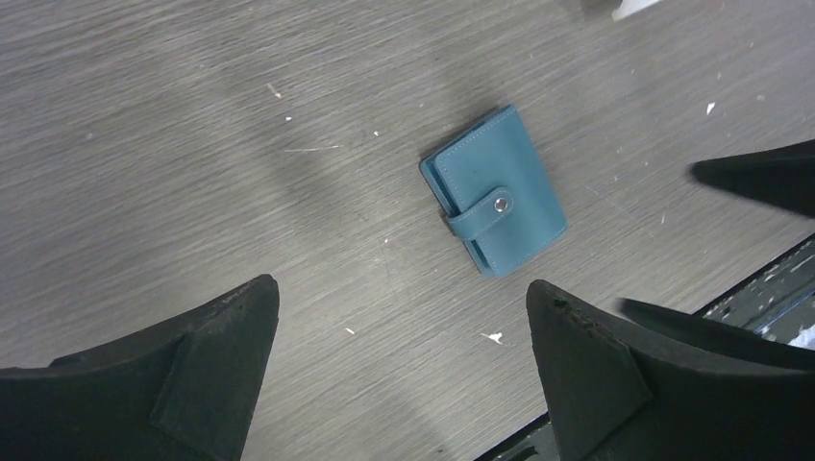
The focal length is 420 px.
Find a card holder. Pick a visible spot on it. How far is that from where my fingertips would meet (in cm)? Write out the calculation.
Where the fingertips would meet: pixel (400, 282), depth ≈ 14.9 cm
Card holder: pixel (484, 173), depth ≈ 28.1 cm
Ahead = object depth − fingertip depth = 28.1 − 14.9 = 13.2 cm
Right of the fingertips ≈ 5.5 cm
Down from the fingertips ≈ -5.8 cm
Total distance = √(ahead² + right² + down²) = √(13.2² + 5.5² + (-5.8)²) = 15.4 cm
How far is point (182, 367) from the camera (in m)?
0.084
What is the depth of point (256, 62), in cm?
24.0
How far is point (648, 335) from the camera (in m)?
0.089
